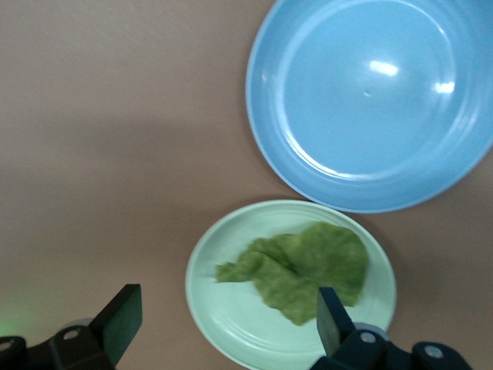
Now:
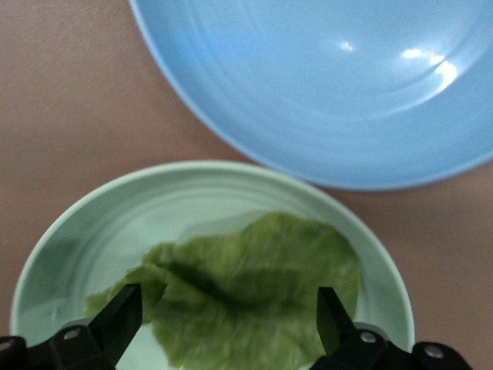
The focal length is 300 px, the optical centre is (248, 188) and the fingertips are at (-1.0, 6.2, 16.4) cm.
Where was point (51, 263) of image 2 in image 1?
[204, 249]
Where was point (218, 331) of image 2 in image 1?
[289, 285]
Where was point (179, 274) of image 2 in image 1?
[268, 255]
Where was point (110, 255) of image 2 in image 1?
[231, 244]
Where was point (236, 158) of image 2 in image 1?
[299, 197]
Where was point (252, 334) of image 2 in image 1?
[306, 286]
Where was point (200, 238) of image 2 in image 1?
[279, 235]
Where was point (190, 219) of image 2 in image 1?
[273, 225]
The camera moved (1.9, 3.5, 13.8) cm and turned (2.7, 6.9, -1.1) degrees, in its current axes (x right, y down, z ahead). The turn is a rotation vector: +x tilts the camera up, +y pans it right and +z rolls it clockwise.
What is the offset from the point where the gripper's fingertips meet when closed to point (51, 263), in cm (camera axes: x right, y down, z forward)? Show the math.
Match in image 1: (204, 249)
Lens distortion: small
With the camera's turn undone = (204, 249) rotated by (-2.7, -6.9, 1.1) degrees = (164, 264)
Disparity in x = 164 − 51 = 113 px
Pixels from centre = 164 − 248 = -84 px
Depth = (focal length × move right − pixels from centre × move ahead) ÷ disparity = (300 × 1.9 − (-84) × 13.8) ÷ 113 = (570 − (-1159.2)) ÷ 113 = 1729.2 ÷ 113 = 15.3 cm
Right of the camera ≈ -10.2 cm
Down from the camera ≈ 3.9 cm
From the fingertips = (right, down, depth) − fingertips = (-10.2, 3.9, 15.3) − (-1.0, 6.2, 16.4) = (-9.2, -2.3, -1.1) cm
Would the fingertips close on that exact spot? no
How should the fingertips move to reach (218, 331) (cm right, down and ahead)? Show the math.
Match in image 1: (289, 285)
Lens distortion: small
With the camera's turn undone = (289, 285) rotated by (-2.7, -6.9, 1.1) degrees = (251, 300)
Disparity in x = 251 − 218 = 33 px
Pixels from centre = 251 − 248 = 3 px
Depth = (focal length × move right − pixels from centre × move ahead) ÷ disparity = (300 × 1.9 − 3 × 13.8) ÷ 33 = (570 − 41.4) ÷ 33 = 528.6 ÷ 33 = 16.0 cm
Right of the camera = (x − centre x) × depth ÷ focal length = (218 − 248) × 16.0 ÷ 300 = -1.6 cm
Down from the camera = (y − centre y) × depth ÷ focal length = (331 − 188) × 16.0 ÷ 300 = 7.6 cm
From the fingertips = (right, down, depth) − fingertips = (-1.6, 7.6, 16.0) − (-1.0, 6.2, 16.4) = (-0.6, 1.4, -0.4) cm
Would the fingertips close on that exact spot? maybe
